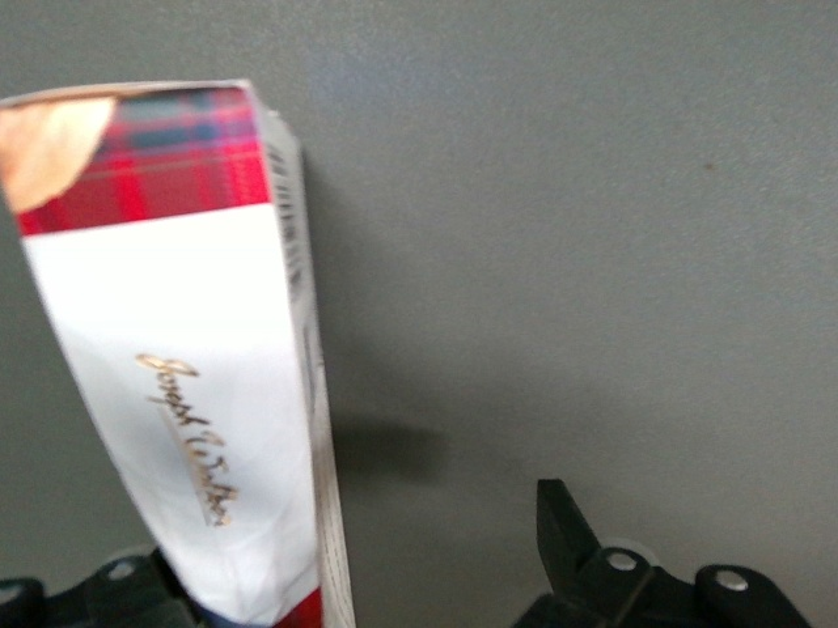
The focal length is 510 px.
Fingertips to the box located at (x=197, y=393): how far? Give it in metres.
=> 0.093
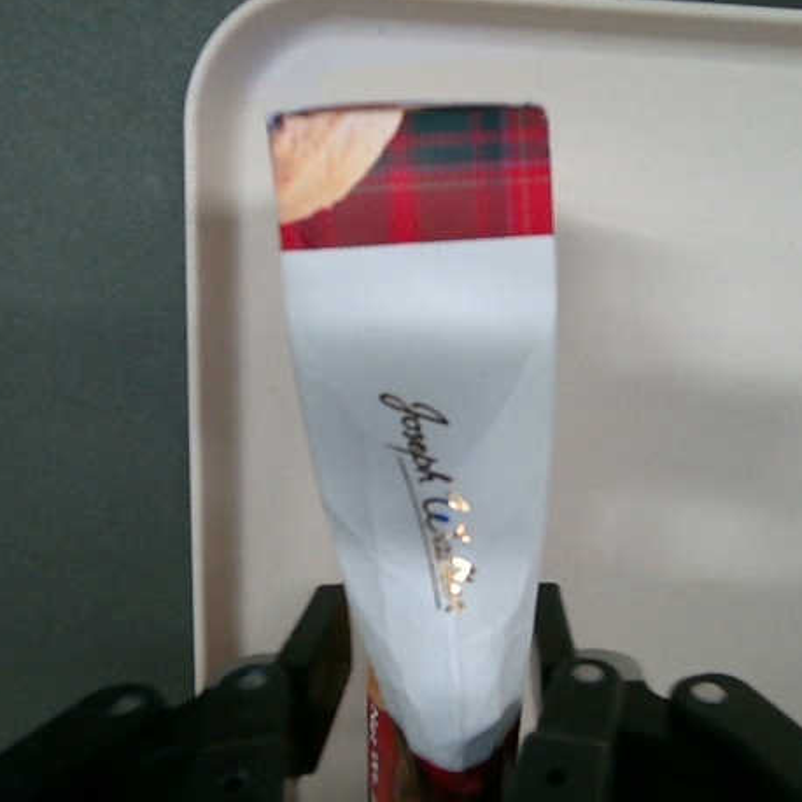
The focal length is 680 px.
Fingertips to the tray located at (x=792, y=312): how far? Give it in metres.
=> 0.123
